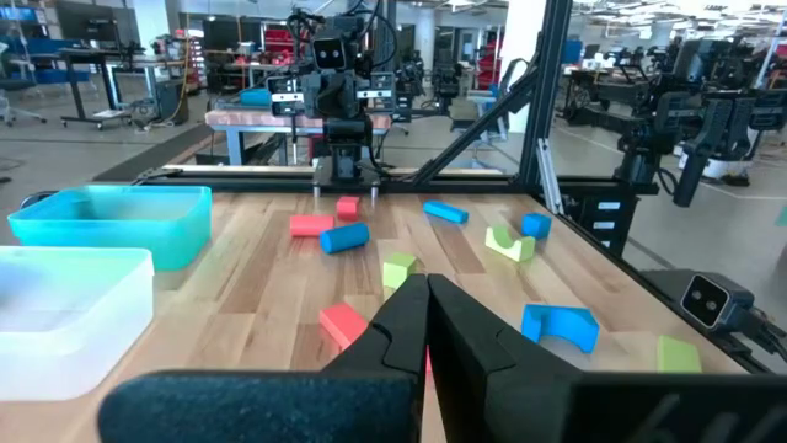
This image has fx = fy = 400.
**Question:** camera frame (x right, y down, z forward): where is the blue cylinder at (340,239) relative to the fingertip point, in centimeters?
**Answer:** [-8.3, -0.1, 40.7]

